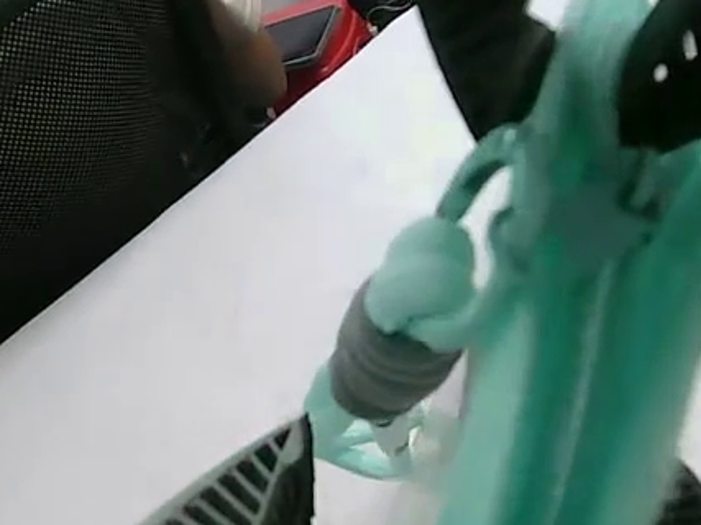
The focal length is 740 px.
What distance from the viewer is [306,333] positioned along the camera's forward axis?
0.353m

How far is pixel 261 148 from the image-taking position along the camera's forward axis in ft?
1.570

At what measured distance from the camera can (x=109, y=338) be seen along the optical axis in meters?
0.422

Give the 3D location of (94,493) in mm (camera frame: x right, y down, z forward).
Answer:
(-121, 109, 351)

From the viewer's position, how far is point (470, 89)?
0.105 meters

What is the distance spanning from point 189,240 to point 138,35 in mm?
235

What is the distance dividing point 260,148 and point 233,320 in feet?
0.462

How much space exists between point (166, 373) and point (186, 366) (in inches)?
0.48

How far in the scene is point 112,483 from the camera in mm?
349

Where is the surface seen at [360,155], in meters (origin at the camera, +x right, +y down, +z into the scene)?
(0.006, -0.062, 0.427)

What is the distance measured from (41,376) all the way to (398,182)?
234 millimetres

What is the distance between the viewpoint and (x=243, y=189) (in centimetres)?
45.7

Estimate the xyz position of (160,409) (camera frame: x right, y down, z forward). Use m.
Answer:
(-0.094, 0.073, 0.367)

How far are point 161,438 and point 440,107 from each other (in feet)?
0.761

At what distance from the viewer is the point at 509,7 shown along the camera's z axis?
96mm

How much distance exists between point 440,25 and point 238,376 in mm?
280

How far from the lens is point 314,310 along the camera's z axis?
0.361 metres

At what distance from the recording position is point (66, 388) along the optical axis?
413 millimetres
